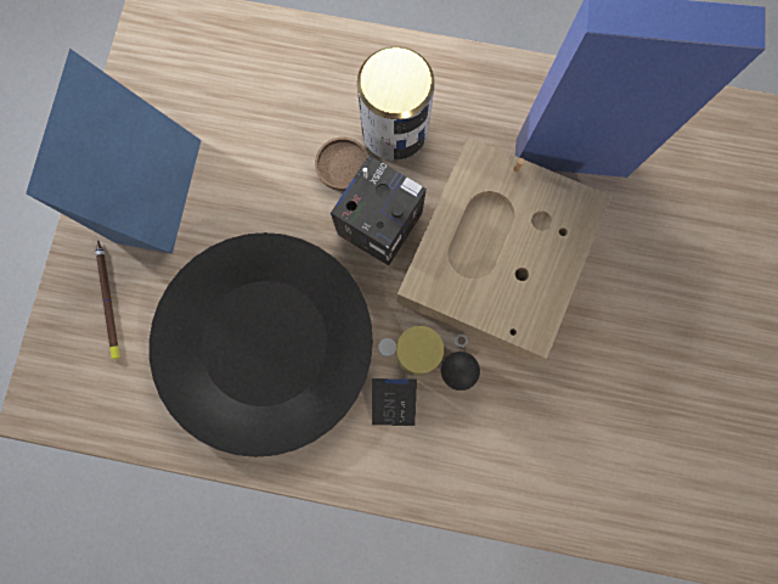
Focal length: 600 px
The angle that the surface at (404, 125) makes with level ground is 90°.
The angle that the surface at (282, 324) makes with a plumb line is 90°.
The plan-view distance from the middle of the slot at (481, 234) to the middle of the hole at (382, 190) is 10 centimetres.
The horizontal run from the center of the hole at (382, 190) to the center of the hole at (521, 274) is 16 centimetres.
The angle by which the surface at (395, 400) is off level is 40°.
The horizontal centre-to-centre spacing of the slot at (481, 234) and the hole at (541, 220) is 6 centimetres.
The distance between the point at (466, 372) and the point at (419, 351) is 6 centimetres.
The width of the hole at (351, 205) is 1 centimetre.
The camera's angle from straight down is 10°.
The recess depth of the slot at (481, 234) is 1 centimetre.
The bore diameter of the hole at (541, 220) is 2 centimetres.
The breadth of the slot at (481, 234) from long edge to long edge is 5 centimetres.
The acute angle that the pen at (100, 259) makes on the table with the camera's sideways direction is 77°.
